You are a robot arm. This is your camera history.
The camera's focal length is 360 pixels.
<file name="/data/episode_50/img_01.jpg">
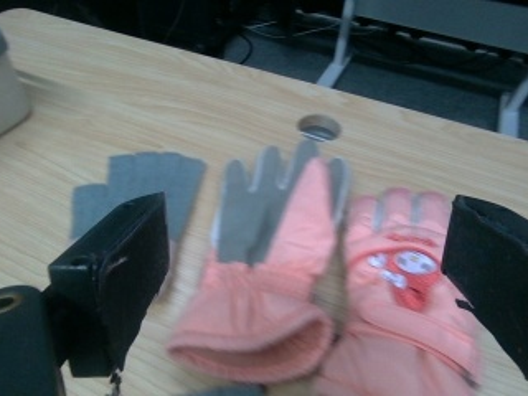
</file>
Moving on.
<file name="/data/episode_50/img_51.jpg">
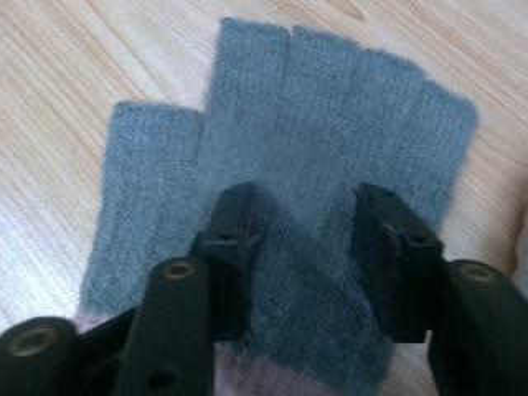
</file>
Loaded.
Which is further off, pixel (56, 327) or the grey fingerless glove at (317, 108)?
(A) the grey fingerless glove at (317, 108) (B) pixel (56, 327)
A
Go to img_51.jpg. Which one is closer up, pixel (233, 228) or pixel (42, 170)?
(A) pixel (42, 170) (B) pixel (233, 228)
B
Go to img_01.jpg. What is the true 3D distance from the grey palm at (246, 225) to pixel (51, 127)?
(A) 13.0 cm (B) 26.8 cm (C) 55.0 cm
B
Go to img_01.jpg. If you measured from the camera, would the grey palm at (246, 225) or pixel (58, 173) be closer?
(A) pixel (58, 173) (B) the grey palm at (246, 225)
B
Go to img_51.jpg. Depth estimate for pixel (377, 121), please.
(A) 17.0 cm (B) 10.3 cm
B
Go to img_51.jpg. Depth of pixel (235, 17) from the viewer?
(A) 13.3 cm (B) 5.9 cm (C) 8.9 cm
A
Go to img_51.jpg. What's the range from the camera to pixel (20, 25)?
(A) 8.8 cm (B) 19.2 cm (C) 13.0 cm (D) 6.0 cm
C
